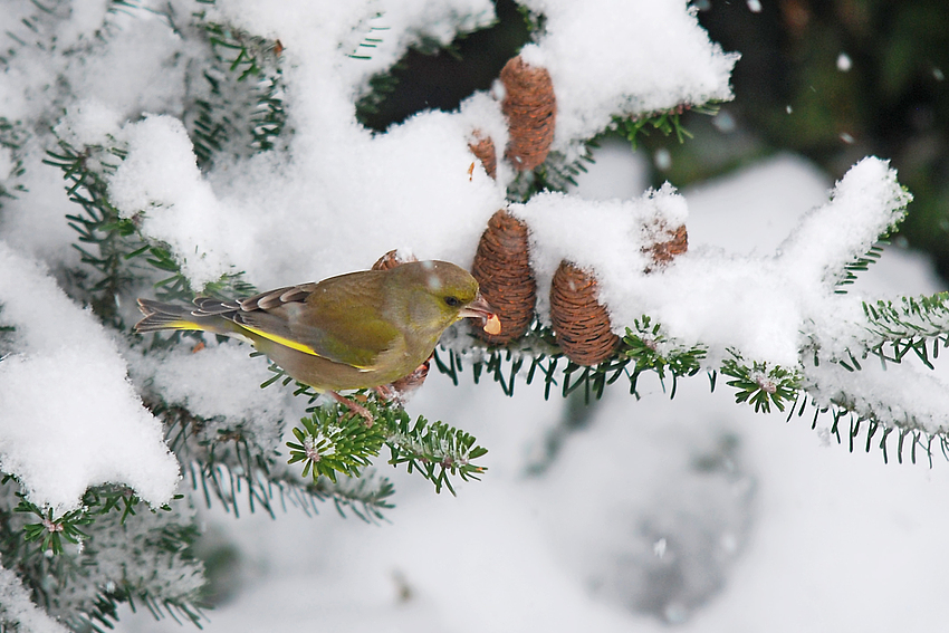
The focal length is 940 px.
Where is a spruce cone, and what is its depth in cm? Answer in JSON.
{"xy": [506, 276], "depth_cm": 36.4}
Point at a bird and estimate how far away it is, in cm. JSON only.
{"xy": [342, 324], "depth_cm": 40.2}
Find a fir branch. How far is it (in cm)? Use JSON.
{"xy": [257, 471], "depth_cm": 45.1}
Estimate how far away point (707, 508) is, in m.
0.577
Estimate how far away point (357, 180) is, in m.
0.391
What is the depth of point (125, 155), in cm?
34.6
